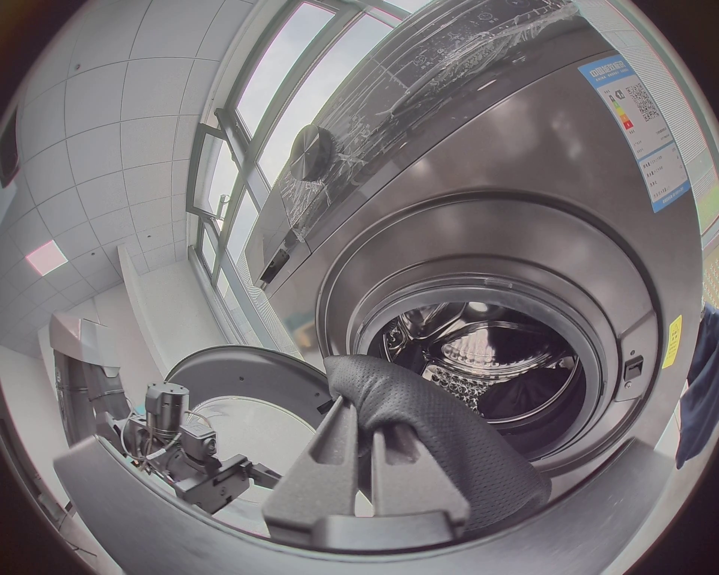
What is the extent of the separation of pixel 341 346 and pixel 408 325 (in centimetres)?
33.5

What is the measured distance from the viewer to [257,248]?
0.31m

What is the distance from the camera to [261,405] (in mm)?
271

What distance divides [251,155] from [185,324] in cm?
304.1

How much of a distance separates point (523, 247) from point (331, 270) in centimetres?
19.3

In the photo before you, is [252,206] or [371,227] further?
[252,206]

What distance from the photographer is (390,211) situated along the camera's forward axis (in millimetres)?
160

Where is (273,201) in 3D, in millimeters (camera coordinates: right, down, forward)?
(-122, -122, 248)

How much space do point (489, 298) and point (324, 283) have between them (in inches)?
7.34

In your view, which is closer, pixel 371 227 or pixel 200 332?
pixel 371 227

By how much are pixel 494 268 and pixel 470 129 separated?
0.10 metres

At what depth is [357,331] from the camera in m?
0.26

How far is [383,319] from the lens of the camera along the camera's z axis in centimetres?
21.5

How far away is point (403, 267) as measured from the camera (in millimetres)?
184

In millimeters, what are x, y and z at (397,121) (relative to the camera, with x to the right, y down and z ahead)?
(28, -124, 116)

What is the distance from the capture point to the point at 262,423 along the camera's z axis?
252 millimetres

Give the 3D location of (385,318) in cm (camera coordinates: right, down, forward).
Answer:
(2.9, 3.5, 21.3)

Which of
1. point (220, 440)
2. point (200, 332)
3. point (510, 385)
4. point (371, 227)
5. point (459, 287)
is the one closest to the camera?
point (459, 287)

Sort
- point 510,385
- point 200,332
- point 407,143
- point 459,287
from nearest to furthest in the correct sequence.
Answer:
1. point 407,143
2. point 459,287
3. point 510,385
4. point 200,332

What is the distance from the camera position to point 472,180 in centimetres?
11.4

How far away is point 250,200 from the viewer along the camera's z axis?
158.0cm

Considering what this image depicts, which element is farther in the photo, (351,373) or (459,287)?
(459,287)

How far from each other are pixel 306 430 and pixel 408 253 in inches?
12.69
